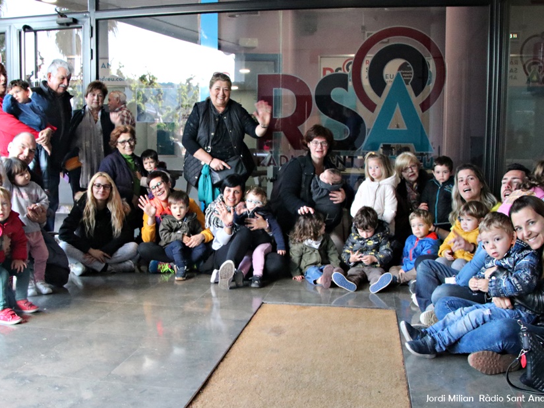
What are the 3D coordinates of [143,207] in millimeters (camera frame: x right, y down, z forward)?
(-1239, 32, 5788)

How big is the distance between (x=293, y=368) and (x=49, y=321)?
1.83 m

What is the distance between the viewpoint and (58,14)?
6.65 metres

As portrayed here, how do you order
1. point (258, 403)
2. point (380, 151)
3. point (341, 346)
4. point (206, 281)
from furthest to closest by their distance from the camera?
point (380, 151) > point (206, 281) > point (341, 346) > point (258, 403)

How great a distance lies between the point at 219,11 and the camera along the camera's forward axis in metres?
6.43

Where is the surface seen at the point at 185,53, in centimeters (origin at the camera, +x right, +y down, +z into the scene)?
(-96, -167, 668)

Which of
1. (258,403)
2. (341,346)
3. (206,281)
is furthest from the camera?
(206,281)

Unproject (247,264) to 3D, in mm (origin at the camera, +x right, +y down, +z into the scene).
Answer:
(-219, 544, 5418)

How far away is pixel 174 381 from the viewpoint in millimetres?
3072

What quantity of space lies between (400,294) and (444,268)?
67cm

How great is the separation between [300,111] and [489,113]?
75.3 inches

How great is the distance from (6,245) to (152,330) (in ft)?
4.04

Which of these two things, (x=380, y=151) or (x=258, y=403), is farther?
(x=380, y=151)

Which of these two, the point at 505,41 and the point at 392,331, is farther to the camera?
the point at 505,41

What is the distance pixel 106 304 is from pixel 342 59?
3.60m

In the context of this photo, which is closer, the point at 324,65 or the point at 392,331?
the point at 392,331

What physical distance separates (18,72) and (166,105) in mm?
1795

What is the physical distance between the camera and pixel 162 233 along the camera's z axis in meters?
5.62

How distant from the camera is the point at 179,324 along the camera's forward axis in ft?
13.3

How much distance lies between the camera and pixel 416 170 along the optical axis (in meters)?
5.88

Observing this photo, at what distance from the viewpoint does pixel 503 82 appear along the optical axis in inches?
235

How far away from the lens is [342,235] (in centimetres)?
590

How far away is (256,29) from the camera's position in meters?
6.53
